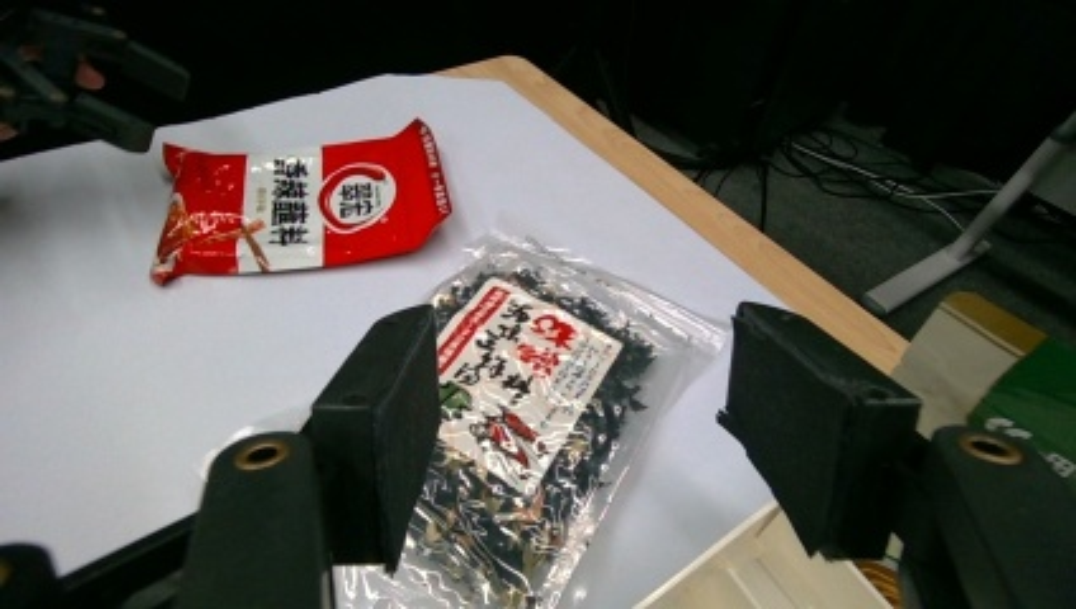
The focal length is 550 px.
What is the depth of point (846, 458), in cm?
7.0
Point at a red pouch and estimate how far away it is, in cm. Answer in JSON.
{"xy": [338, 204], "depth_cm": 44.8}
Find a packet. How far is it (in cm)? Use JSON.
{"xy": [569, 351], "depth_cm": 34.3}
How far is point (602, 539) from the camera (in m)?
0.29
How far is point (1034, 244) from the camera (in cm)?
158.8
